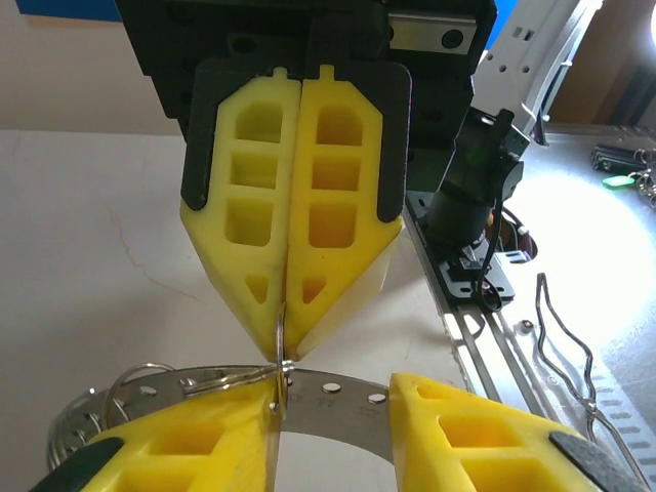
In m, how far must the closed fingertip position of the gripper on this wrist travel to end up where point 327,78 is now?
0.074

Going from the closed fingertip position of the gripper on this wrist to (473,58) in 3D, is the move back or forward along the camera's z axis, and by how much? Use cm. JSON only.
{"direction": "forward", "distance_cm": 2.8}

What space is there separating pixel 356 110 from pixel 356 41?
1.8 cm

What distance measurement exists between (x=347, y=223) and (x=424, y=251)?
1.182 feet

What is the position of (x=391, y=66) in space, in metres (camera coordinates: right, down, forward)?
(0.015, -0.043, 0.096)

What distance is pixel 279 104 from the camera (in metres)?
0.094

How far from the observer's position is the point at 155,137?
0.576m

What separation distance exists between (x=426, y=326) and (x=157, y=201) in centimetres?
32.8

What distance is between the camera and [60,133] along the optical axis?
561 millimetres

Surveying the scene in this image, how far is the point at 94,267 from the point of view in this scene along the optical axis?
378mm

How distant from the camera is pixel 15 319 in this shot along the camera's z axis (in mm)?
326

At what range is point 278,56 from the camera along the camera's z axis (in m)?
0.099

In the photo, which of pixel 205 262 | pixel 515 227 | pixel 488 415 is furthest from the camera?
pixel 515 227

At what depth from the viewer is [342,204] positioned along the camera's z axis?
9.0cm

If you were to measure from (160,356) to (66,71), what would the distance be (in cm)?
51.4

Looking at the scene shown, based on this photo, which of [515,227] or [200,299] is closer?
[200,299]

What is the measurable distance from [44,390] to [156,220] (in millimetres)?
201

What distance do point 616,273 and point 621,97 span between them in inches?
21.63

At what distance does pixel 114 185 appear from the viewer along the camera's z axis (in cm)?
48.0

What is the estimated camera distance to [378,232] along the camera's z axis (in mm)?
89

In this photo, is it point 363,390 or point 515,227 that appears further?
point 515,227

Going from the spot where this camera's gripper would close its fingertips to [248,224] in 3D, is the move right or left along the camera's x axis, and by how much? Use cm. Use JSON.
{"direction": "left", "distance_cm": 2.0}

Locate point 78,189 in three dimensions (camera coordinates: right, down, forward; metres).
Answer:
(-0.292, -0.066, 0.466)

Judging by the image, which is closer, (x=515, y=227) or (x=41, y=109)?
(x=515, y=227)

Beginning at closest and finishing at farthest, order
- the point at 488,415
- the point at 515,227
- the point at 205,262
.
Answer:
the point at 488,415 < the point at 205,262 < the point at 515,227

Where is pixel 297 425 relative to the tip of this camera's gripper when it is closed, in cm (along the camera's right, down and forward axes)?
(-0.9, 0.8, 0.1)

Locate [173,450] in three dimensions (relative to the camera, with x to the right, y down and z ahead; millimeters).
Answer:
(-27, 36, 70)
